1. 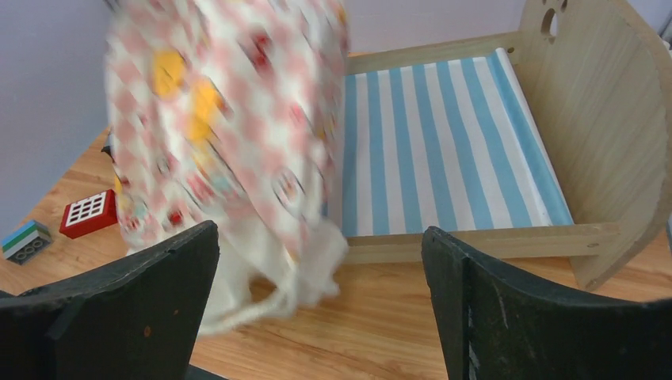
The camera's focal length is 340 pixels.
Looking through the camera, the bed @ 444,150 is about 18.4 in away.
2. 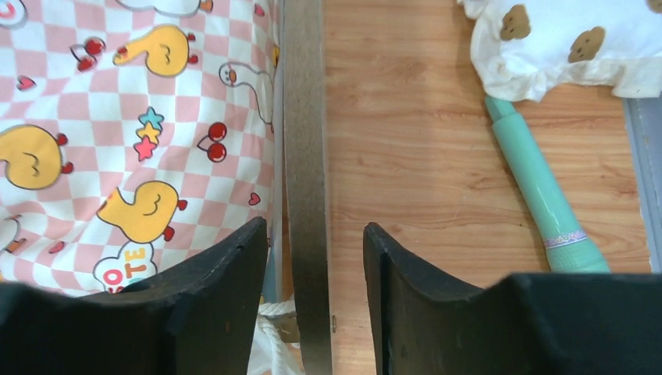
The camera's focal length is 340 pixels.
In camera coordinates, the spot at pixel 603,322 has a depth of 1.2 in.
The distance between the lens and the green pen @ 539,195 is 13.1 in.
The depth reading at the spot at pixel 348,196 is 14.4 in.
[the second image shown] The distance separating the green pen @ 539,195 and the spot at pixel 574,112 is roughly 5.1 in.
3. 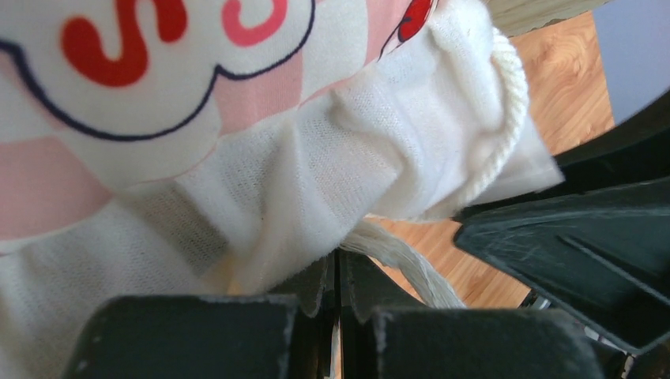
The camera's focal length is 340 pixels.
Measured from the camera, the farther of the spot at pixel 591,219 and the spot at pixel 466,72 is the spot at pixel 591,219.
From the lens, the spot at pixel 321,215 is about 3.1 in away.
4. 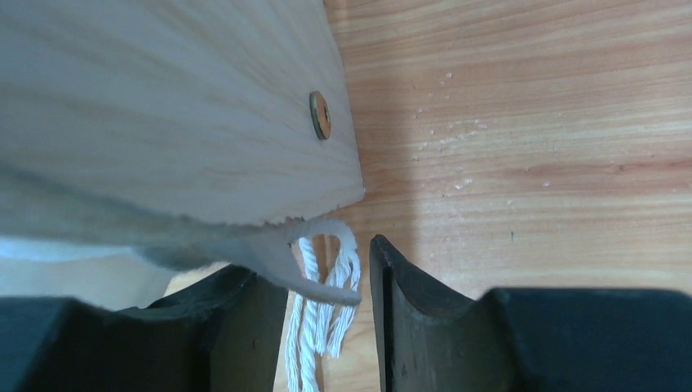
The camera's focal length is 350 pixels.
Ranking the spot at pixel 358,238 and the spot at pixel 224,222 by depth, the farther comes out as the spot at pixel 358,238.
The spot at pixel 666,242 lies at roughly 6.4 in from the camera.
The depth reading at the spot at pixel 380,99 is 7.1 in.
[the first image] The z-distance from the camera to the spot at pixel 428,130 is 19.7 in.
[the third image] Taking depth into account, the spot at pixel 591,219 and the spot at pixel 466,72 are 2.7 in apart.
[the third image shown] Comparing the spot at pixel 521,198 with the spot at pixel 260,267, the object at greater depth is the spot at pixel 521,198.
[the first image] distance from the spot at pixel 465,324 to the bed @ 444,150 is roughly 15.7 in
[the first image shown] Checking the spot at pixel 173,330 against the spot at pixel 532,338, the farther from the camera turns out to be the spot at pixel 173,330.
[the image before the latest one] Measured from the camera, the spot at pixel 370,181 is 3.2 in away.
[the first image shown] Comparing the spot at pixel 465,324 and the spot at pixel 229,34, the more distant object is the spot at pixel 229,34.
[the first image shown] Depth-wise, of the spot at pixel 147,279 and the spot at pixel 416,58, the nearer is the spot at pixel 147,279.
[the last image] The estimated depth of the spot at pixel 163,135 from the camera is 2.7 in.
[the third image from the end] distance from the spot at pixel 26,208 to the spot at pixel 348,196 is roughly 10.3 in
